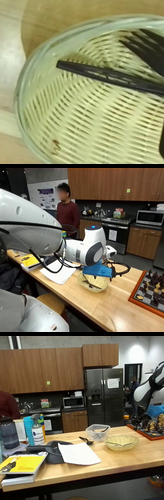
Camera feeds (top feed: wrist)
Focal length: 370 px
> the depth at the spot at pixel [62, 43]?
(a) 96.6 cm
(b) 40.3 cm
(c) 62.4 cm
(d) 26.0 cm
d
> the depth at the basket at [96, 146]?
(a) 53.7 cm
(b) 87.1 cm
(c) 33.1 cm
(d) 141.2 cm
c
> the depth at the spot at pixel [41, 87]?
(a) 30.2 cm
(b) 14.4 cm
a
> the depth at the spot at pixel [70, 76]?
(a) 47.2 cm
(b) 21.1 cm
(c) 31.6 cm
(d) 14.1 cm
c
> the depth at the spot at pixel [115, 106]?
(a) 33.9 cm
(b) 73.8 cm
a
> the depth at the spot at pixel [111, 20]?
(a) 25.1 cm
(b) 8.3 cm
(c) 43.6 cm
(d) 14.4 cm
a
